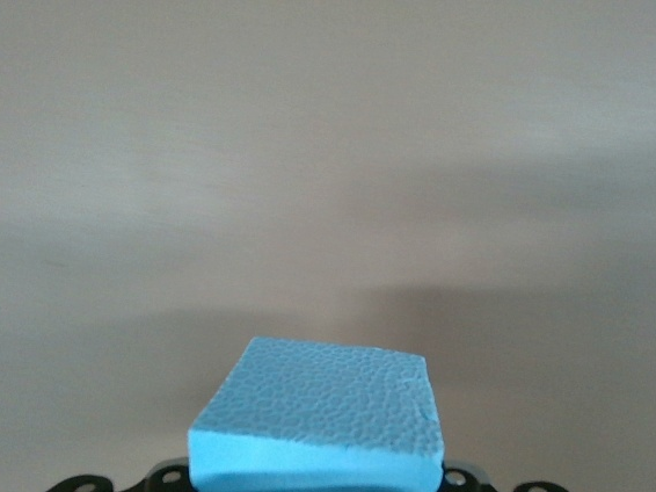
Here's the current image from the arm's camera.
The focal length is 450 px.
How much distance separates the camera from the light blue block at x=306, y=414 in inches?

4

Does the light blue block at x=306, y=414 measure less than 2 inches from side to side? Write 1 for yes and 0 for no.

0

